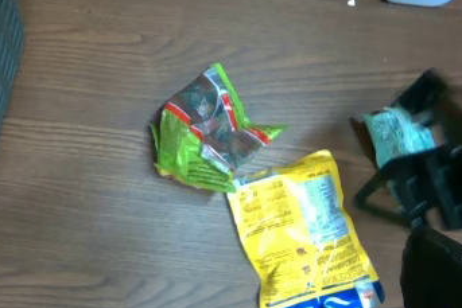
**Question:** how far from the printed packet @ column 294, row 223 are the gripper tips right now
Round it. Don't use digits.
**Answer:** forty-three centimetres

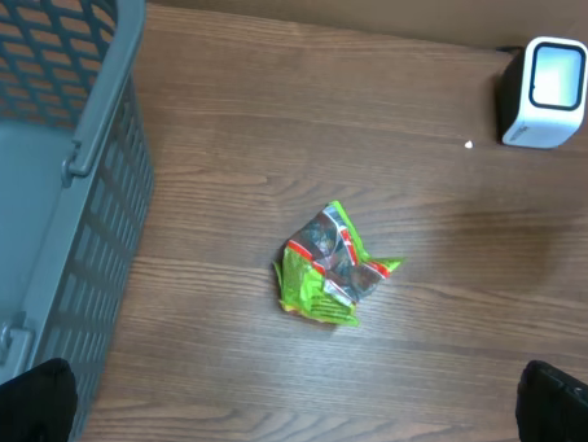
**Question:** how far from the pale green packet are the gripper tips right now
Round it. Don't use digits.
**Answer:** thirty-nine centimetres

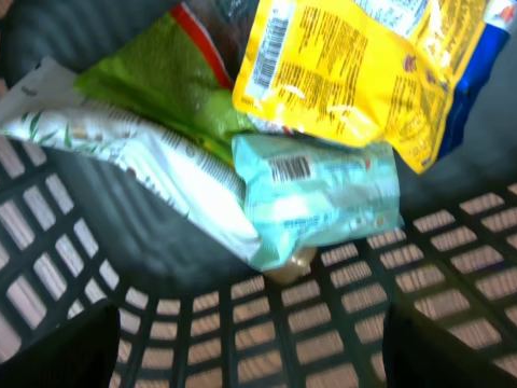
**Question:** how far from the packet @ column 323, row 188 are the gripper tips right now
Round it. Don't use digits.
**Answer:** twelve centimetres

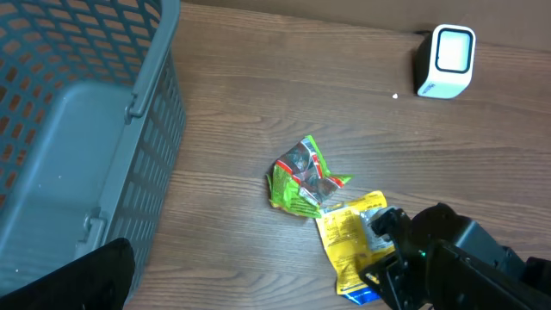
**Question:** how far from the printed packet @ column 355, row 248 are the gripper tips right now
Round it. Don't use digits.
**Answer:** forty-three centimetres

